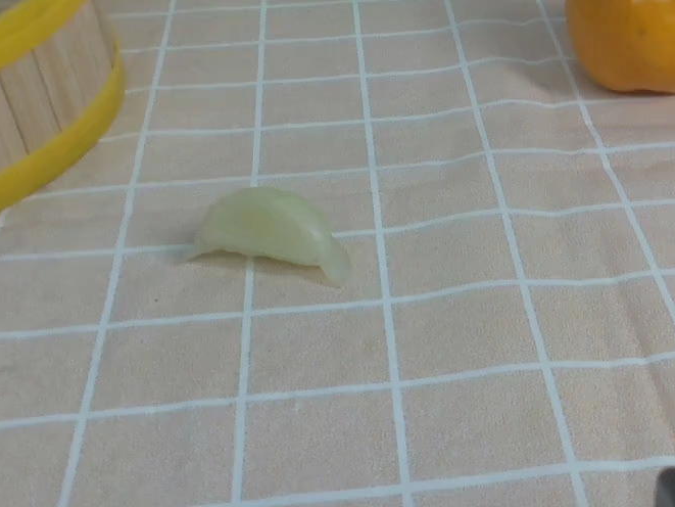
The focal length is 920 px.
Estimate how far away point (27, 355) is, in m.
0.310
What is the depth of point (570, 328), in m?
0.307
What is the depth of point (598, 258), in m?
0.332
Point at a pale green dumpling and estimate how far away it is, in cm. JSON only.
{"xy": [262, 221], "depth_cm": 32.5}
